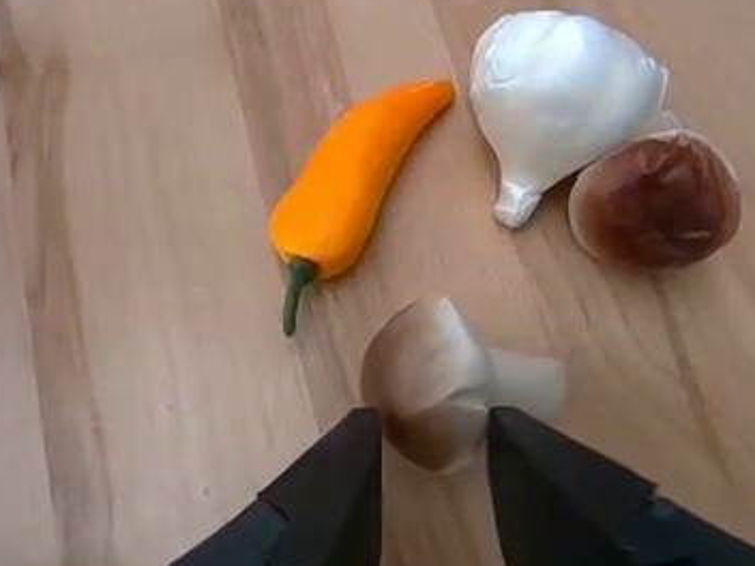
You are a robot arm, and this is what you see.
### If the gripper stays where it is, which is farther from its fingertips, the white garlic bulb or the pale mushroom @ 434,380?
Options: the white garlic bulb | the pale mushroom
the white garlic bulb

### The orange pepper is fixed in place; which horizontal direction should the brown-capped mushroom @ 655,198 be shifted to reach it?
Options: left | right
left

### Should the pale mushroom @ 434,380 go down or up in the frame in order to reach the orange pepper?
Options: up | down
up

